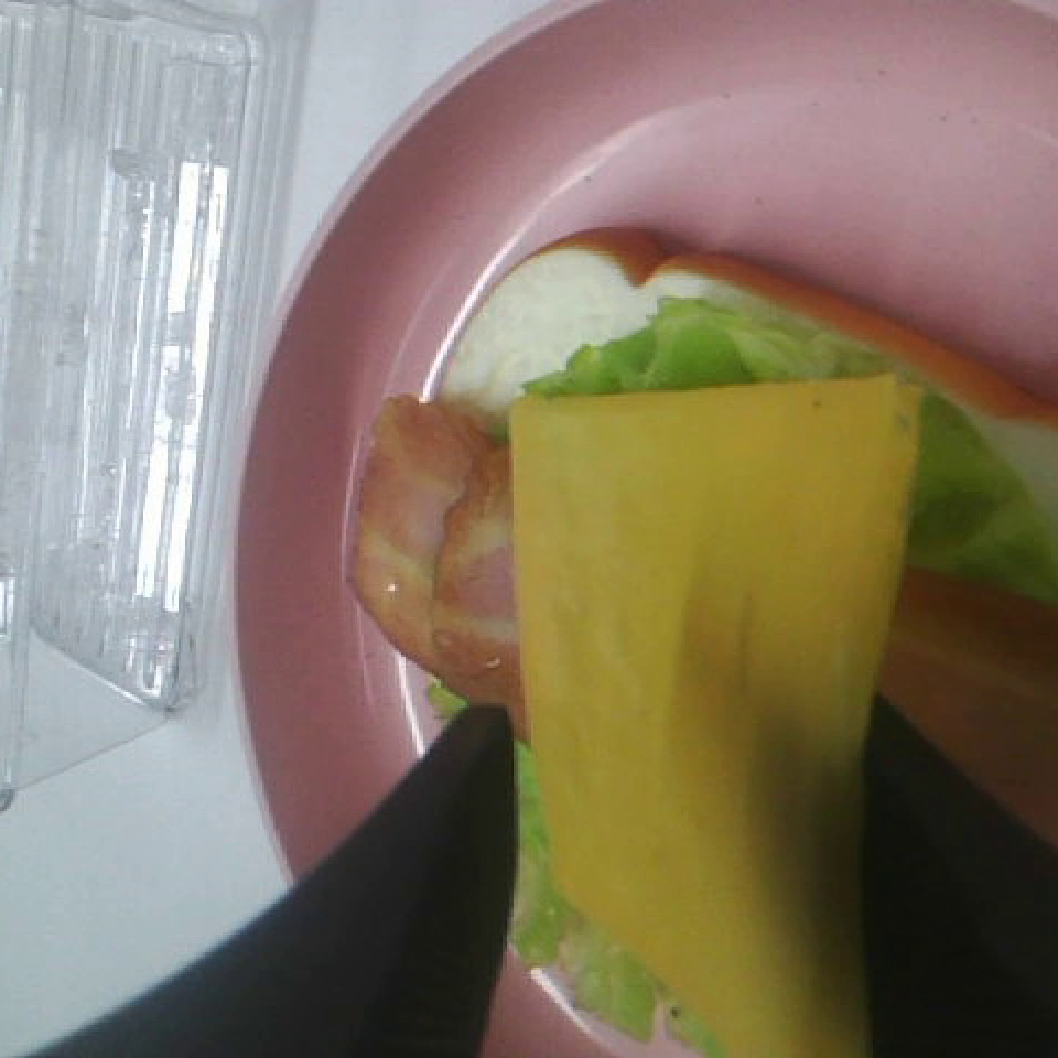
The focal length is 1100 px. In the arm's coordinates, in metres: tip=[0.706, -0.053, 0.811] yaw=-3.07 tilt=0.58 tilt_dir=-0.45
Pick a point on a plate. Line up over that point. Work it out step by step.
Plate: at (1021, 177)
Going straight down, the gripper lands at: (837, 652)
Gap right in the image ~ 0.027 m
Gap up in the image ~ 0.071 m
Image right, in the arm's axes = (cos(yaw), sin(yaw)) = (cos(-3.07), sin(-3.07)) = (-0.997, -0.072)
Image up, in the arm's axes = (-sin(yaw), cos(yaw)) = (0.072, -0.997)
Move = gap right * image right + gap up * image up = 0.027 * (-0.997, -0.072) + 0.071 * (0.072, -0.997) = (-0.022, -0.073) m
New position = tip + move = (0.706, -0.053) + (-0.022, -0.073) = (0.684, -0.126) m
Length of the move = sqrt((-0.022)**2 + (-0.073)**2) = 0.076 m
Lined up to begin with (within 0.02 m)? 0.076 >= 0.02, so no
